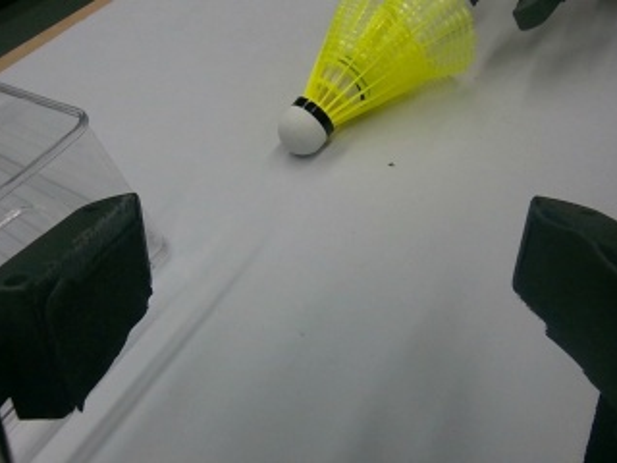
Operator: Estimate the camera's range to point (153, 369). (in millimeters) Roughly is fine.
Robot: 167 millimetres
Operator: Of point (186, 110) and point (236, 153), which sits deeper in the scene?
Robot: point (186, 110)
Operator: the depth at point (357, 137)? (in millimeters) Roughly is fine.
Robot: 236 millimetres
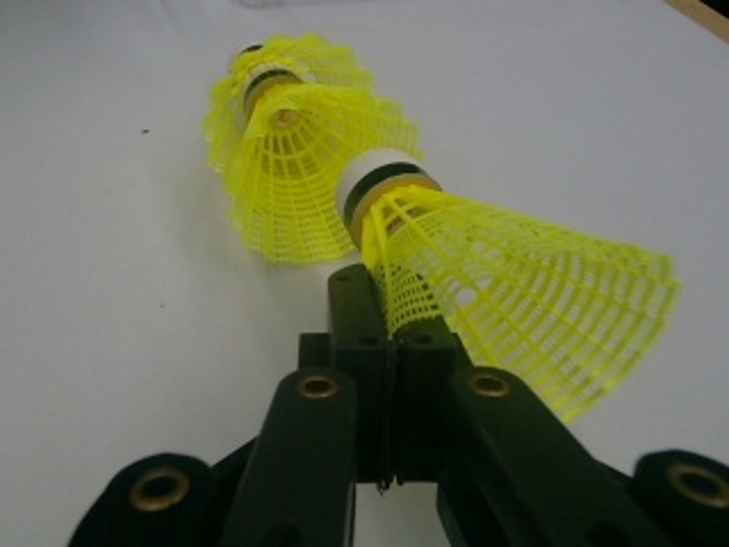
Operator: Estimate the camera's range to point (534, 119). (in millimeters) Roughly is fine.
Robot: 261 millimetres
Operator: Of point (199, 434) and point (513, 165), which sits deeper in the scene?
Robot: point (513, 165)
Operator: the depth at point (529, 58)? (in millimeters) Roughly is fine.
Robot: 299 millimetres
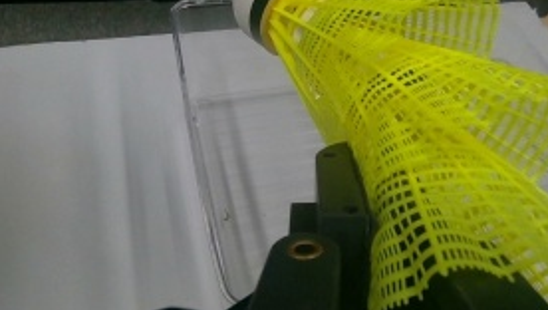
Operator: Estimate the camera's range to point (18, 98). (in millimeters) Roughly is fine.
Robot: 275 millimetres
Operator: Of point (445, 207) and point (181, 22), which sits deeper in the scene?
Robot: point (181, 22)
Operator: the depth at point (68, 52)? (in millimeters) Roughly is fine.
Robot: 297 millimetres
